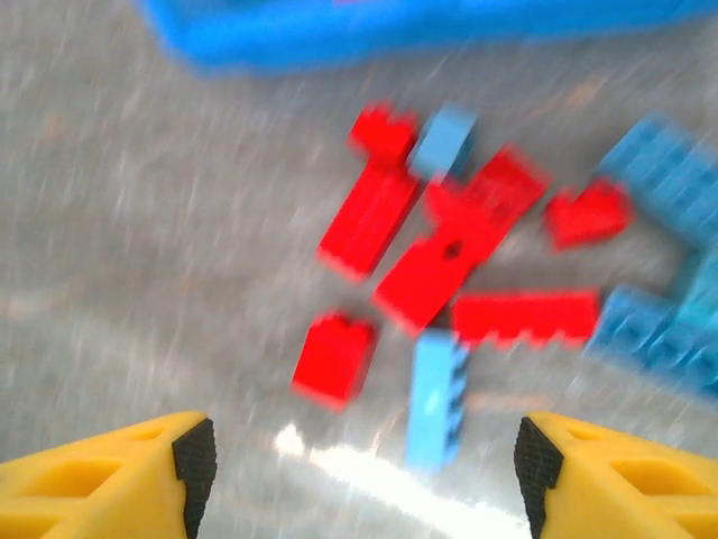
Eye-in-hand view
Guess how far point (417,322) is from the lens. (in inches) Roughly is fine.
about 9 inches

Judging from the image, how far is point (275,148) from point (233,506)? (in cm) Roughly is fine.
about 23 centimetres

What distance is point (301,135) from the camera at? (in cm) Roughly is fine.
about 28 centimetres

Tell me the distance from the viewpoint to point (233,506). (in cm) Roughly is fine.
about 28 centimetres

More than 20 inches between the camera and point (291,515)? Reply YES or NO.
NO

